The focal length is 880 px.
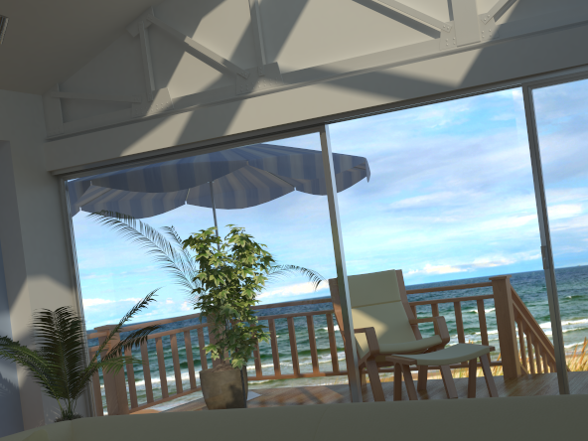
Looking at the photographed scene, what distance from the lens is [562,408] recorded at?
245 cm

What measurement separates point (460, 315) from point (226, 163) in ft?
8.18

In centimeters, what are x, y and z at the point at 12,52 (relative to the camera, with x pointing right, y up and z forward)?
(-179, 107, 587)

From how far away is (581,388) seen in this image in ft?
15.5

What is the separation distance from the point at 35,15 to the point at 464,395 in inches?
153

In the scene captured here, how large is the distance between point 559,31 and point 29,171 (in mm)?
3733

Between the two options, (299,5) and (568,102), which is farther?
(299,5)

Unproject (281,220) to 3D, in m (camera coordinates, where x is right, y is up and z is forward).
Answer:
(-0.08, 0.00, 5.69)

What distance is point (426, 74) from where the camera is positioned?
506 cm

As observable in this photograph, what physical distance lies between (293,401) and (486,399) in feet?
10.4

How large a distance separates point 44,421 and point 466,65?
3.70 meters

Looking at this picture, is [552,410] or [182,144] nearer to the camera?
[552,410]

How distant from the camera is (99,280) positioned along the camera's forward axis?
644cm

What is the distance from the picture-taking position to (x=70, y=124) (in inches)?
254

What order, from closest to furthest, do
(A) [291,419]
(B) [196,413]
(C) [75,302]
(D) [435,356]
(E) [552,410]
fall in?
(E) [552,410] → (A) [291,419] → (B) [196,413] → (D) [435,356] → (C) [75,302]

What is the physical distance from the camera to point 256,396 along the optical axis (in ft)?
19.1

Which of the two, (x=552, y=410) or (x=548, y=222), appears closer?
(x=552, y=410)

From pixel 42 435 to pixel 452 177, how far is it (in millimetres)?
9075

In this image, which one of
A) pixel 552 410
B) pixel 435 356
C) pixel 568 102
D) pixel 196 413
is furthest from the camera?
pixel 435 356

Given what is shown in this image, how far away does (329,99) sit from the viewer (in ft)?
17.6

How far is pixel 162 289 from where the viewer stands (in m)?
6.17

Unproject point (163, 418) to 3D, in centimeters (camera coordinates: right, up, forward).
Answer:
(-47, -71, 319)

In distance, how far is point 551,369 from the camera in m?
8.09
